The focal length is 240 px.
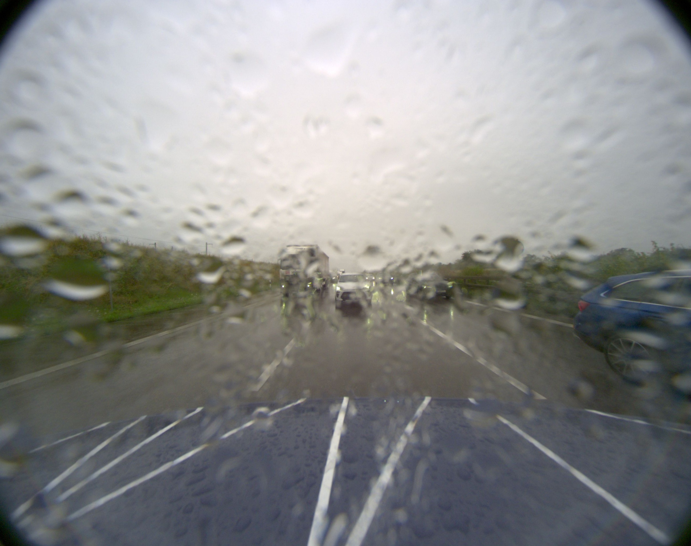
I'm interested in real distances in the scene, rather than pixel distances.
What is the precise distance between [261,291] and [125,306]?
12.1 metres

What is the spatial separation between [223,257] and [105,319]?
85.3ft

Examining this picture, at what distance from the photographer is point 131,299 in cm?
1385

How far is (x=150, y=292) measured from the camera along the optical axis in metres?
15.5

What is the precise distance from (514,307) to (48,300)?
63.5 ft

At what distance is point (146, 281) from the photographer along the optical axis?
650 inches

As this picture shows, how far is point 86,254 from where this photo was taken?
14859 millimetres

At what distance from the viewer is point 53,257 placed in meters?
13.0

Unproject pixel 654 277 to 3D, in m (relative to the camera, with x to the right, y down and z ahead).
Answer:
(7.49, 0.05, 5.91)

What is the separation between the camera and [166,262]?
70.2 feet

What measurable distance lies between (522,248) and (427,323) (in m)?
7.94

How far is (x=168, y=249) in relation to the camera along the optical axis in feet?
76.7

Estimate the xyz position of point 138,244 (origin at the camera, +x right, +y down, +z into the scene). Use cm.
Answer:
(-1821, -270, 2122)

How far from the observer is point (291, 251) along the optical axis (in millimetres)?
18059

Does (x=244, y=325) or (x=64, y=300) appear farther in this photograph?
(x=64, y=300)

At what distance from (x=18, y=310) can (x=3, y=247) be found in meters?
5.39

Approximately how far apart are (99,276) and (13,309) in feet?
15.1

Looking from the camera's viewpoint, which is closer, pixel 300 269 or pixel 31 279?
pixel 31 279

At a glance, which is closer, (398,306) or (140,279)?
(398,306)

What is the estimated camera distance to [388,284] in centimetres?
2974

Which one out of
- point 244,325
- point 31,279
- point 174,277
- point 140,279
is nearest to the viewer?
point 244,325

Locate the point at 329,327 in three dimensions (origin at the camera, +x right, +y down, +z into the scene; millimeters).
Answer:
(-561, 1621, 7621)

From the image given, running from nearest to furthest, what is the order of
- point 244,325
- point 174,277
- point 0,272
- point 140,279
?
point 244,325 → point 0,272 → point 140,279 → point 174,277
